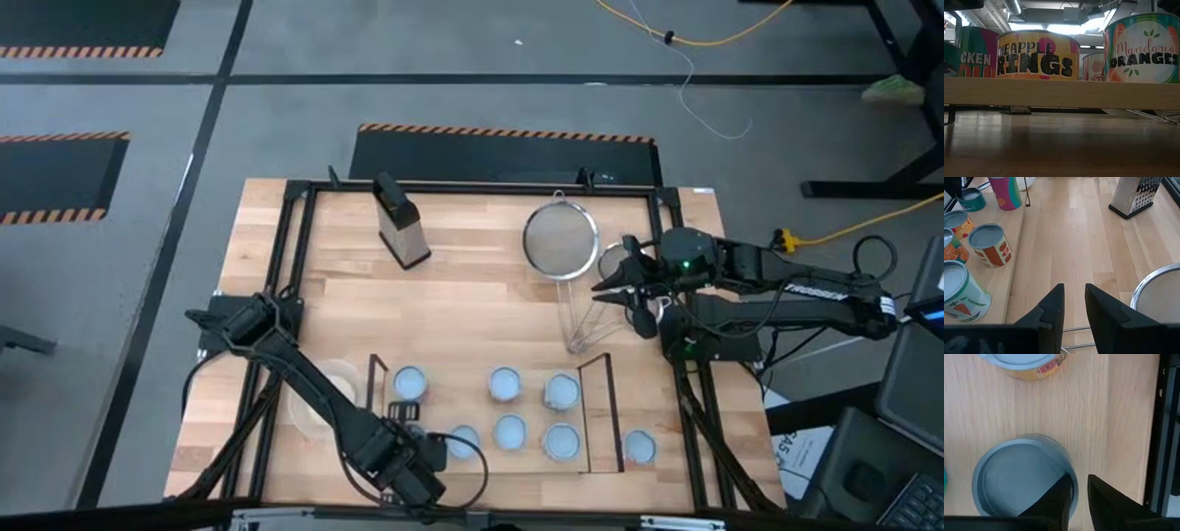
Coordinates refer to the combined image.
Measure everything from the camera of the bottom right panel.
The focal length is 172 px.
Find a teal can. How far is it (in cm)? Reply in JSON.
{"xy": [1024, 481], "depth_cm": 12.5}
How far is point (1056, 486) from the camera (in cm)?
8.6
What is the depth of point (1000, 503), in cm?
12.7
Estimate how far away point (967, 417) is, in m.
0.125
